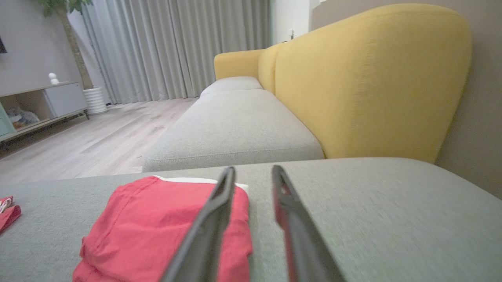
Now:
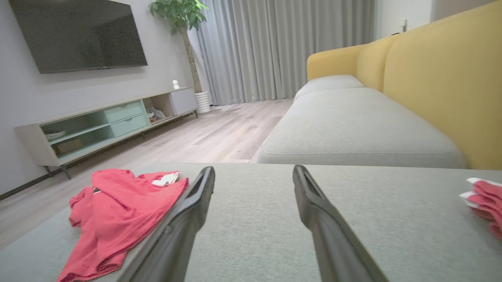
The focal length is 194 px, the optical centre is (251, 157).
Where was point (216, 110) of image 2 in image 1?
[114, 110]
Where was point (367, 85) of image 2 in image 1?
[264, 86]
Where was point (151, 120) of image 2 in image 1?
[17, 125]
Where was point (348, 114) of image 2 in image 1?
[237, 115]
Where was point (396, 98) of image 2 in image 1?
[283, 99]
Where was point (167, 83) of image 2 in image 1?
[41, 76]
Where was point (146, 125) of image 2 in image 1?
[9, 133]
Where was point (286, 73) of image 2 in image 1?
[195, 70]
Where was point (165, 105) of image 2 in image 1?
[39, 104]
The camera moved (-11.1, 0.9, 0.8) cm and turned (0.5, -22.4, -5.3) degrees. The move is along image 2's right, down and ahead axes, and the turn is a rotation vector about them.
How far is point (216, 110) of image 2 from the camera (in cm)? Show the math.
Match in image 1: (114, 110)
Lens distortion: small
With the camera's turn undone = (114, 110) rotated by (-0.5, 22.4, 5.3) degrees = (211, 112)
Shift in x = 211 − 216 = -5 px, too small to triangulate
Depth ≈ 355.3 cm
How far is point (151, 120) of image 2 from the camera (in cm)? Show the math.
Match in image 1: (17, 125)
Lens distortion: too large to triangulate
Depth ≈ 253.5 cm
